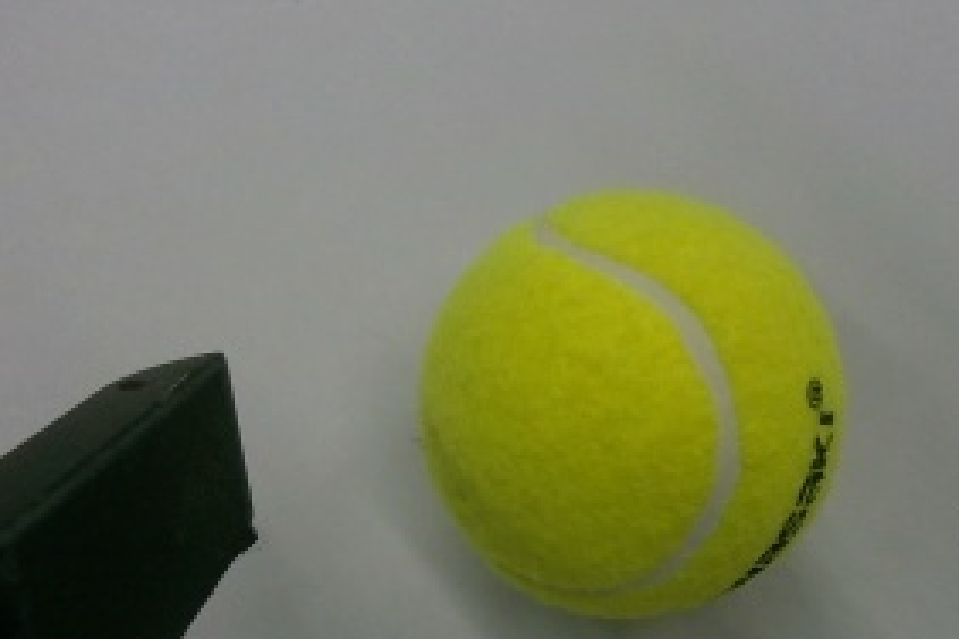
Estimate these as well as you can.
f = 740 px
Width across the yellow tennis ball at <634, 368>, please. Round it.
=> The yellow tennis ball at <634, 368> is approximately 6 cm in width.
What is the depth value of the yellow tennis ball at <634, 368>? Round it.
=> The yellow tennis ball at <634, 368> is at a depth of 9 cm.
